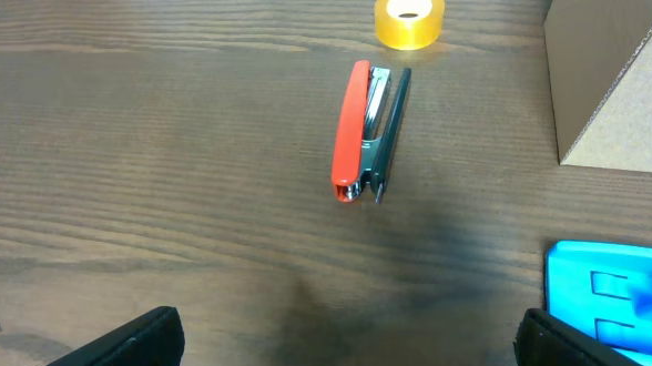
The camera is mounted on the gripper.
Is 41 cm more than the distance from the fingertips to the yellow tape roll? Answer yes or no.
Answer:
yes
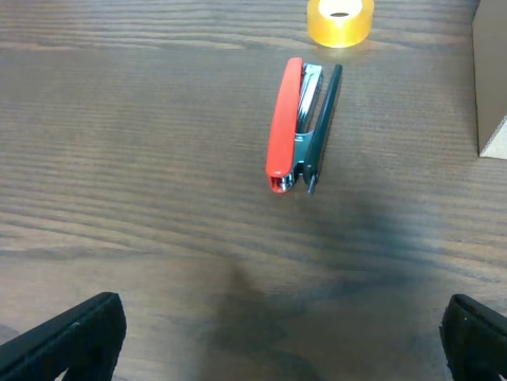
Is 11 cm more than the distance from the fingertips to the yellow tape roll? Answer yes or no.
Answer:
no
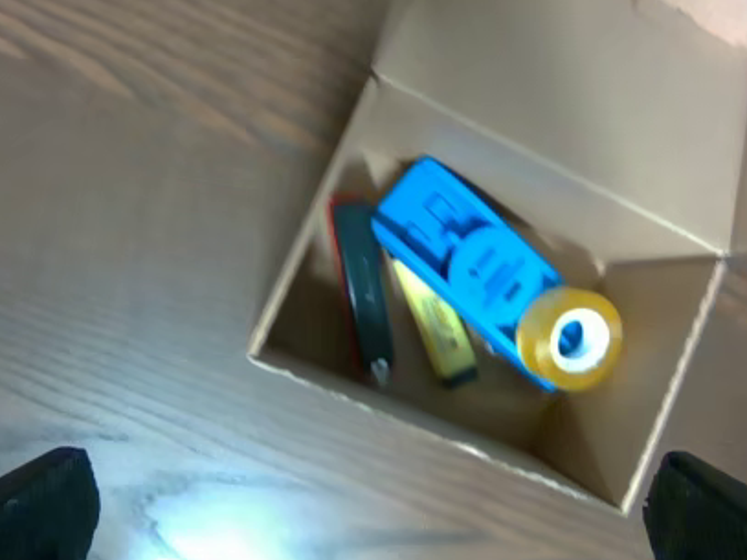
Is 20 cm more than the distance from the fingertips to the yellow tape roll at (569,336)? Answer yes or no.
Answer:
no
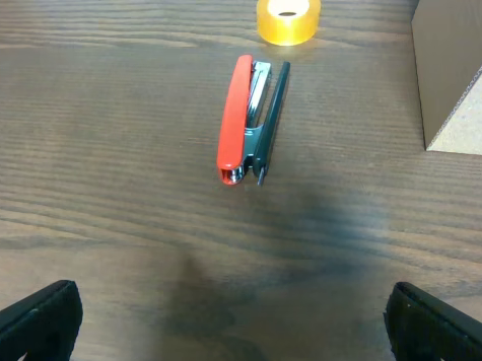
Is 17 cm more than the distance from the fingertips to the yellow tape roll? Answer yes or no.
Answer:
no
